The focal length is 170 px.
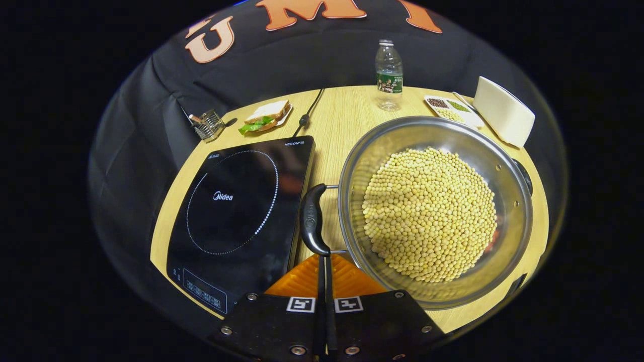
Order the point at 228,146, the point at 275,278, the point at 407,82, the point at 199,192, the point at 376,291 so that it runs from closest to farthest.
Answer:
the point at 376,291 → the point at 275,278 → the point at 199,192 → the point at 228,146 → the point at 407,82

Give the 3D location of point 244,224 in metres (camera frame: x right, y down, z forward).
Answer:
(-0.095, 0.055, 0.175)

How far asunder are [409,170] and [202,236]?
0.326m

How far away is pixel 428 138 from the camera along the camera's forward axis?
21.1 cm

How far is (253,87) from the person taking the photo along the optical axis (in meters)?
0.497

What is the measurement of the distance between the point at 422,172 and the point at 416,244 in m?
0.122

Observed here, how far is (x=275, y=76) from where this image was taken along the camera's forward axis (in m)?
0.459

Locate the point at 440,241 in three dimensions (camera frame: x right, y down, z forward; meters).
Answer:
(0.144, 0.078, 0.147)

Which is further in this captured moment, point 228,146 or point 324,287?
point 228,146

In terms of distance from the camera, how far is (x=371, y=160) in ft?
0.691

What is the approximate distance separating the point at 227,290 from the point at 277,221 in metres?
0.124

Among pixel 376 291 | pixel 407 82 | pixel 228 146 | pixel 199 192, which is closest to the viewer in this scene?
pixel 376 291

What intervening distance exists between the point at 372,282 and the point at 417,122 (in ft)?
0.782

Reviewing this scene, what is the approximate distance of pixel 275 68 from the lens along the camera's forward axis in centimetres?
42.6

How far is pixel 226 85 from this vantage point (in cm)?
47.3

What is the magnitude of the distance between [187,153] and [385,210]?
0.968m

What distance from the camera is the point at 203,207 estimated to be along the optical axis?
200 mm

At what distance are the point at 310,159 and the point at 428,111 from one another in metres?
0.354

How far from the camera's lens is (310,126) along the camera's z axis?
0.355m

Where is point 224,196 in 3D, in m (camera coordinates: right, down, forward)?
(-0.144, 0.020, 0.205)

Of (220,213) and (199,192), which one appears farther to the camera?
(199,192)

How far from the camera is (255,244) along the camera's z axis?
0.159 metres

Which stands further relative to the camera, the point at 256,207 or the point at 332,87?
the point at 332,87
